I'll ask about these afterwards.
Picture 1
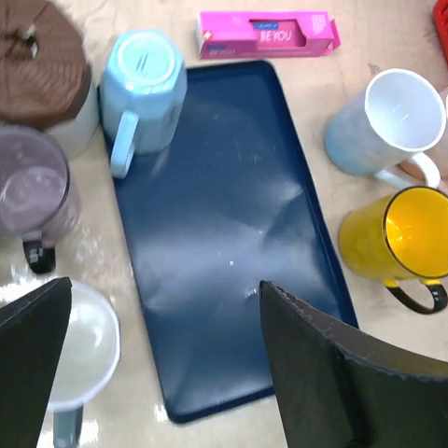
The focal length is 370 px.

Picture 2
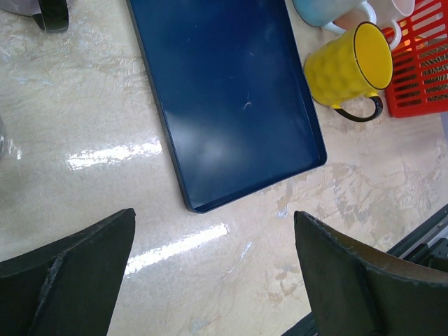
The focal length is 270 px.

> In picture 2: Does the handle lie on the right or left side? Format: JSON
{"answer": "right"}
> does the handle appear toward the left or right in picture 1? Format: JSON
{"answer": "left"}
